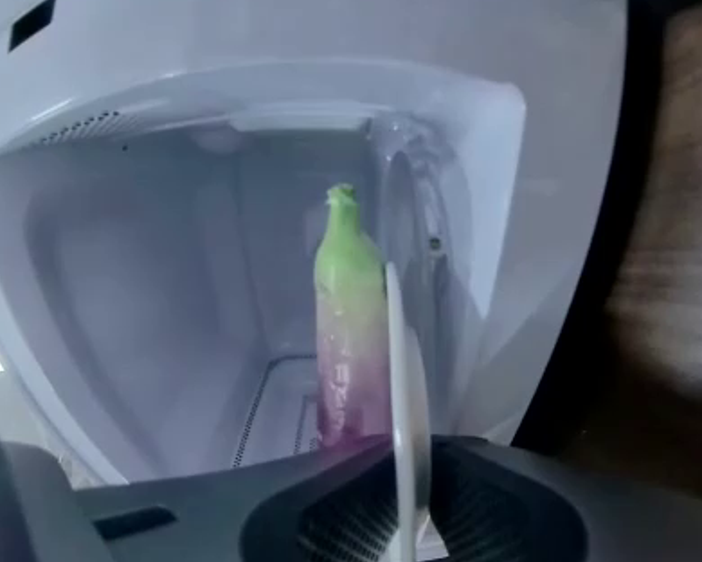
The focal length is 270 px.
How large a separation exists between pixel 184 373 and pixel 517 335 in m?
0.261

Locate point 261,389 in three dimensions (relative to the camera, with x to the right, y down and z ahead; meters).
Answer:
(-0.116, 0.134, 0.332)

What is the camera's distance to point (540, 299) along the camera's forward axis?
0.215 feet

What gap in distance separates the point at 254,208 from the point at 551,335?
1.031ft

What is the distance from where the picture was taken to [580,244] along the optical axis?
0.057 m

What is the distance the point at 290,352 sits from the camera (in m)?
0.390

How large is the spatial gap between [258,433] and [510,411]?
11.06 inches

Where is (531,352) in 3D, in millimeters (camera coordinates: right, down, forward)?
(58, 23, 73)

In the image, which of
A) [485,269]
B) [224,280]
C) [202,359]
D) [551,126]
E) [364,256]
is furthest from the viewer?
[224,280]

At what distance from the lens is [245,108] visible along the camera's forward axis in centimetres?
9.7

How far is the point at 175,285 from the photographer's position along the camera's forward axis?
235 millimetres

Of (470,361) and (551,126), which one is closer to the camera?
(551,126)

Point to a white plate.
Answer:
(404, 436)

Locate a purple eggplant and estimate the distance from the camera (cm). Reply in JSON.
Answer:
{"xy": [350, 341], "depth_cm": 11.4}

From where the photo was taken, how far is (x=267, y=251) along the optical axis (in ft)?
1.097

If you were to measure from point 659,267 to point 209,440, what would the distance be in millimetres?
314

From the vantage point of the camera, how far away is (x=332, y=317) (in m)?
0.119

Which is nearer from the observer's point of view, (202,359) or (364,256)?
(364,256)

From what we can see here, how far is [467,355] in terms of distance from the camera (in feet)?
0.267
